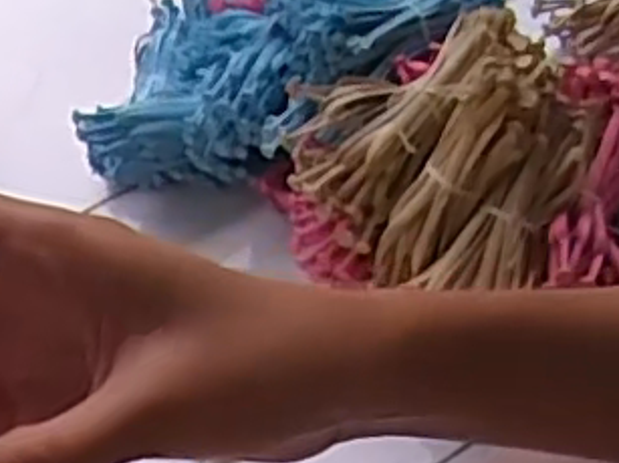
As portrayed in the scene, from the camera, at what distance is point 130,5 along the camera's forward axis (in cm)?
128.7

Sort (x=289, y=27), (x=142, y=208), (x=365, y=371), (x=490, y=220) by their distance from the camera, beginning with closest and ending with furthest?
(x=365, y=371) < (x=490, y=220) < (x=289, y=27) < (x=142, y=208)

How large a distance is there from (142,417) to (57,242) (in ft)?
0.137

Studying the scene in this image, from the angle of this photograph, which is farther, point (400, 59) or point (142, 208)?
point (142, 208)

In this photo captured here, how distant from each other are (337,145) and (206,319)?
578 millimetres

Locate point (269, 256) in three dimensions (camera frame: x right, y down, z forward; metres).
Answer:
(-0.035, 0.023, 1.029)

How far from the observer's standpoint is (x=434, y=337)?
0.925 ft

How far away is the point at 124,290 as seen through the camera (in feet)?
0.807

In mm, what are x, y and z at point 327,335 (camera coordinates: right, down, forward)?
(4, 24, 263)

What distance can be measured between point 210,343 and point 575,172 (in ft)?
1.916

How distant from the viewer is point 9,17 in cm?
129.0

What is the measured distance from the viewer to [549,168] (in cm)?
78.1

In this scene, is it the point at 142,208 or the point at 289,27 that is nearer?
the point at 289,27

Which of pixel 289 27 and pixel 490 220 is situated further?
pixel 289 27

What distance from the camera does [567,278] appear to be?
76.4 cm

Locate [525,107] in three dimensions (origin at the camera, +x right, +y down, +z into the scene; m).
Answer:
(0.148, -0.086, 0.768)

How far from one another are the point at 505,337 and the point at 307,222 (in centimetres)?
54.8

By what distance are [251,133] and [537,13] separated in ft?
1.012

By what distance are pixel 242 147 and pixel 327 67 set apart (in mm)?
124

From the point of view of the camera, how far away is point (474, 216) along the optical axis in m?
0.790

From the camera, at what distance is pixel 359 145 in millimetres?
809

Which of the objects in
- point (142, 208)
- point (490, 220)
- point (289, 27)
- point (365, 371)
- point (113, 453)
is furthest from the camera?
point (142, 208)

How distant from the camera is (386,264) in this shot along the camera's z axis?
810mm
